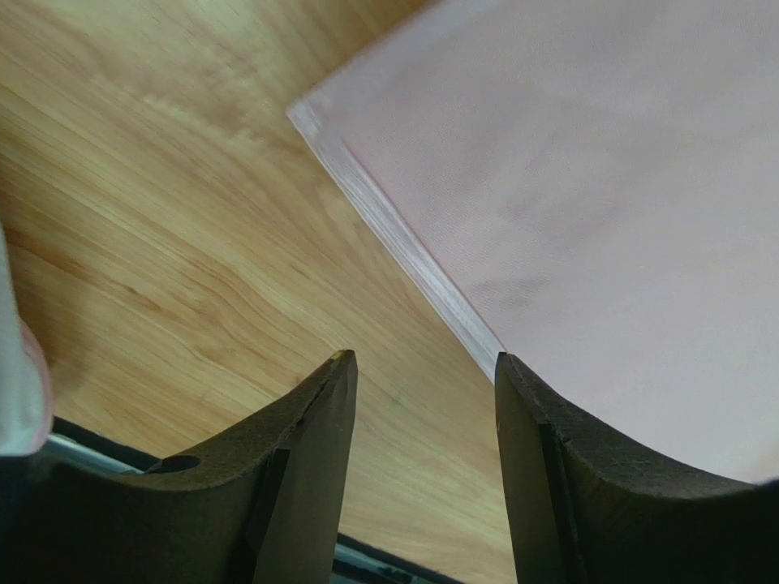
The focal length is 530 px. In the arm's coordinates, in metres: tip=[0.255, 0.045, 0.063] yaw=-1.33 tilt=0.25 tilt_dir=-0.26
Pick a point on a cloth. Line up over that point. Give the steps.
Cloth: at (635, 173)
Spot straight below the gripper: (409, 253)
Error right in the image ≈ 0.079 m
Error up in the image ≈ 0.030 m
Image right, in the arm's axes = (cos(yaw), sin(yaw)) = (cos(-1.33), sin(-1.33)) = (0.238, -0.971)
Image up, in the arm's axes = (-sin(yaw), cos(yaw)) = (0.971, 0.238)
Move = error right × image right + error up × image up = 0.079 × (0.238, -0.971) + 0.030 × (0.971, 0.238) = (0.048, -0.070) m
Target = tip + move = (0.255, 0.045) + (0.048, -0.070) = (0.303, -0.025) m
Length of the move = √(0.048² + (-0.070)²) = 0.085 m
Lined up before moving (within 0.02 m)? 0.085 ≥ 0.02, so no
